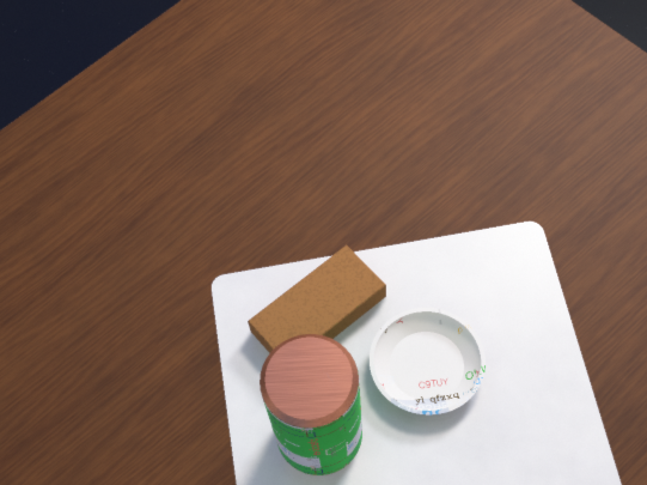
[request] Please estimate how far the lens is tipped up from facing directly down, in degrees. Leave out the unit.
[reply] 29
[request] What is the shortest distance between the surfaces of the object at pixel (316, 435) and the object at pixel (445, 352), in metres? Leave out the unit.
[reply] 0.022
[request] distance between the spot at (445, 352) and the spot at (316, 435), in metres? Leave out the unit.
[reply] 0.168
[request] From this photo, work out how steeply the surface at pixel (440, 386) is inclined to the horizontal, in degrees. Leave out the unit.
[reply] 0
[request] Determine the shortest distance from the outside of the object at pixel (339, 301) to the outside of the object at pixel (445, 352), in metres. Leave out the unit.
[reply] 0.022
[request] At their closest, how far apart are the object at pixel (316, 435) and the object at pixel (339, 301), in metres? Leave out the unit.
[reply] 0.023
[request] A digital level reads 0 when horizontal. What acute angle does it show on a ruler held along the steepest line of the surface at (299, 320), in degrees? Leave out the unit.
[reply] 0
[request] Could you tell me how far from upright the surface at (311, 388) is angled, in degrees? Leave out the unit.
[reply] 90
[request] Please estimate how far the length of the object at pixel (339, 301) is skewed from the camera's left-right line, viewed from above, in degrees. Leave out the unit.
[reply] 40
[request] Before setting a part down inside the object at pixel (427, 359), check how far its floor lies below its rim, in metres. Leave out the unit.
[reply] 0.012
